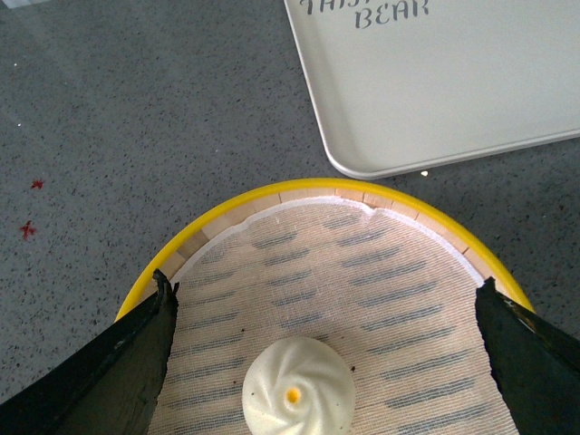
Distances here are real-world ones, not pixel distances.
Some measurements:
### what is distance between point (x=278, y=281) and point (x=313, y=120)
0.152 metres.

### Point (x=206, y=132) is how far from the camera?
0.320 metres.

### What is the direct line distance between point (x=206, y=132) and point (x=47, y=310)?
0.186 metres.

### Can you tell how far point (x=278, y=281) is from the camera?
0.226 metres.

### Depth reading at point (x=313, y=120)?
0.309 metres.

### At what distance from the camera does point (x=398, y=290) appear?
0.215 metres.

### What is the distance between the camera and point (x=47, y=310)?
0.260 metres.

### How far from the camera would you say point (x=421, y=283) is?
0.213 metres.

